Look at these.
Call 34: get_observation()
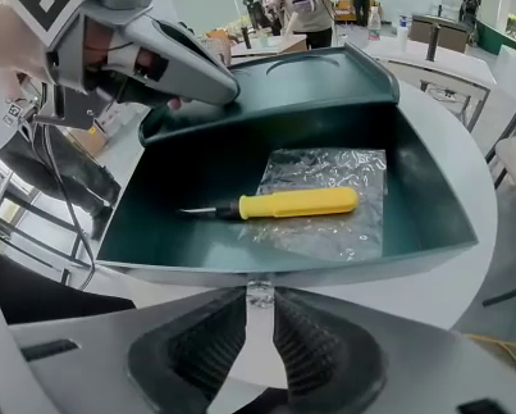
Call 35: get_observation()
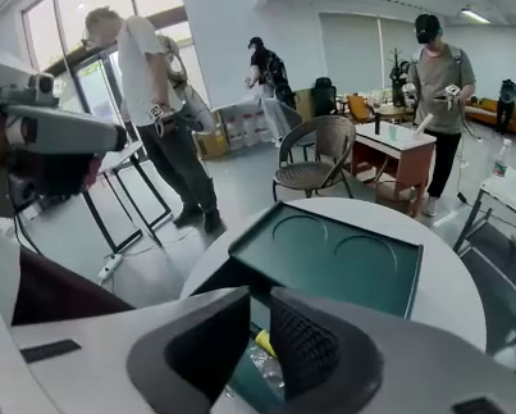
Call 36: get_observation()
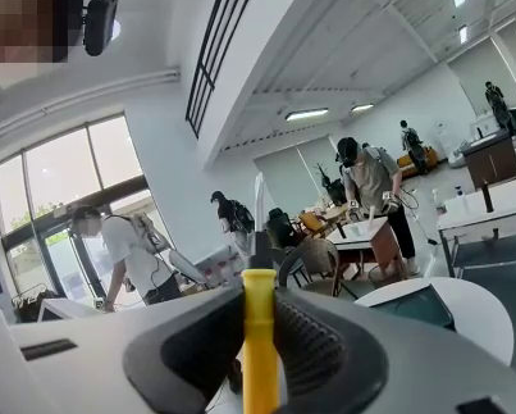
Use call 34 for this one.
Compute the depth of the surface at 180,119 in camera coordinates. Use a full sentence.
The distance from the camera to the surface at 180,119 comes out to 17.8 cm.

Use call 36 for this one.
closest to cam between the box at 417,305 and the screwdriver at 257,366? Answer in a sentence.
In the comparison between the box at 417,305 and the screwdriver at 257,366, the closer to the camera is the screwdriver.

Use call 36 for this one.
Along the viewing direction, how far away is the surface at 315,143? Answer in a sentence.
From the lens, the surface at 315,143 is about 575.2 cm away.

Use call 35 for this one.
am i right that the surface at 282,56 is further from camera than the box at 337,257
Yes

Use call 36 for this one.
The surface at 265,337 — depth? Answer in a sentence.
The surface at 265,337 appears at a camera distance of 10.0 cm.

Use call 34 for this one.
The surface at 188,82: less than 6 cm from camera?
No

